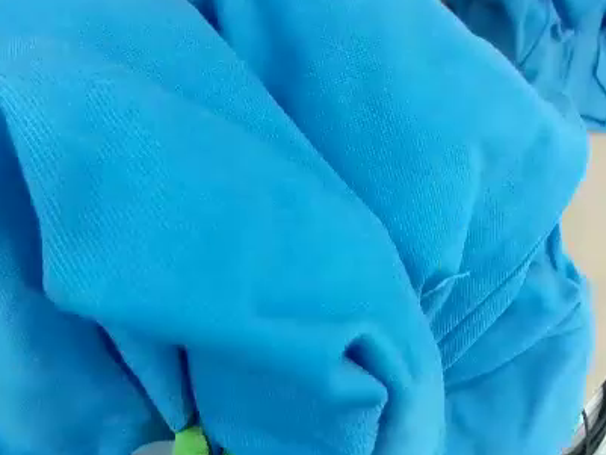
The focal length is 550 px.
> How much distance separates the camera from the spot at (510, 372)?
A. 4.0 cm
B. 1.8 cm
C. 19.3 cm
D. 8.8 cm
C
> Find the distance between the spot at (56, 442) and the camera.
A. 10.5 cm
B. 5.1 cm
A
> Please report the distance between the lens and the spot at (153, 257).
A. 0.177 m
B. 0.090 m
B
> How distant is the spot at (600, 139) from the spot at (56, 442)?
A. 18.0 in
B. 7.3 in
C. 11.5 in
A
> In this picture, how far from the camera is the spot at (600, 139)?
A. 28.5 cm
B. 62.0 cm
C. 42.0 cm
C
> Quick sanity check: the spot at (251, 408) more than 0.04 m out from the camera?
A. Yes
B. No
A
